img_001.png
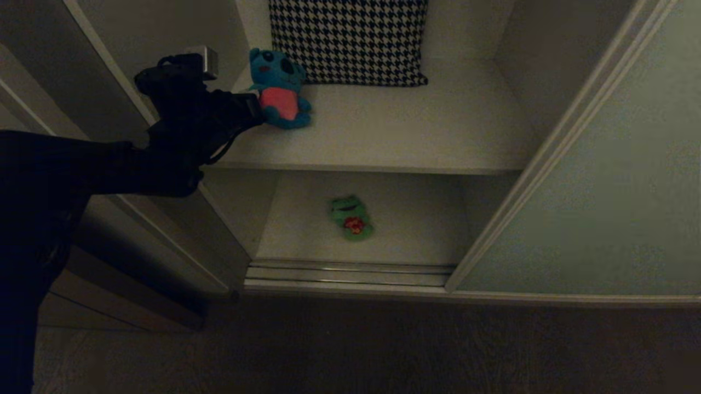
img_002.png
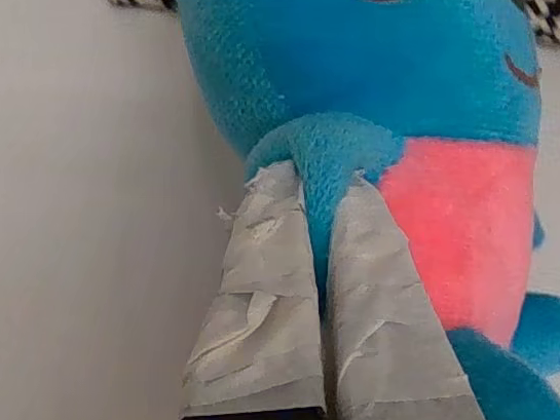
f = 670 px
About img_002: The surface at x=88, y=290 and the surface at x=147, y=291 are 0.023 metres apart.
